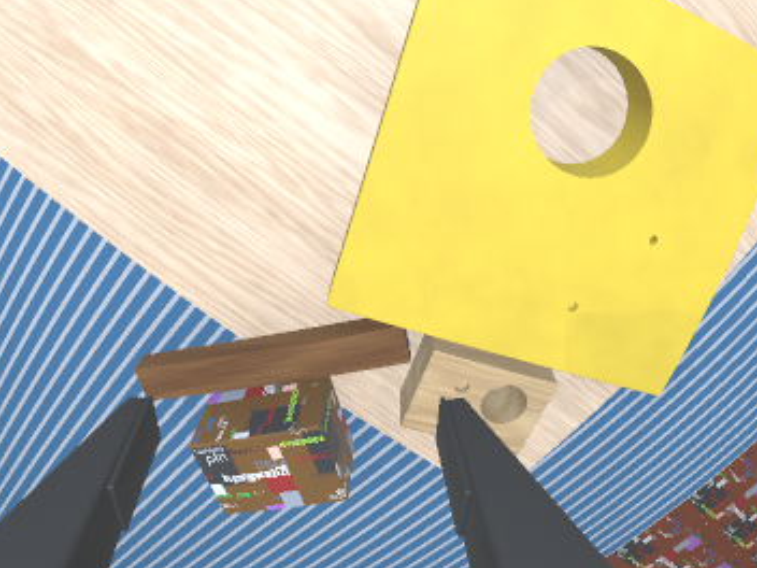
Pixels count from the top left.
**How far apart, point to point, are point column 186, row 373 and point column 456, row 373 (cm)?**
13.1

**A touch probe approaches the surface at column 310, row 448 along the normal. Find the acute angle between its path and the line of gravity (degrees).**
1

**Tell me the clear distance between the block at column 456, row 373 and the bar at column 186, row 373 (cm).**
0.4

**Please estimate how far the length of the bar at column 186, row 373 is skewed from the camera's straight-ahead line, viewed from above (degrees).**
75

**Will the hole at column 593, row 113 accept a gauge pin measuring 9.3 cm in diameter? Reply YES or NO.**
NO.

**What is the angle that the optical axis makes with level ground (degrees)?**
66

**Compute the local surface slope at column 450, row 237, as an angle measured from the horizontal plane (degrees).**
0

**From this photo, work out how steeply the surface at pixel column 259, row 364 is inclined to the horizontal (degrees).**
1

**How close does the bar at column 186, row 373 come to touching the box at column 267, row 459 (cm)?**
0.6

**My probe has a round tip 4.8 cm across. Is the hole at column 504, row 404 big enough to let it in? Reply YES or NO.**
NO.

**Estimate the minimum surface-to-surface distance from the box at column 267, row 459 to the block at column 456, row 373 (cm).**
3.1

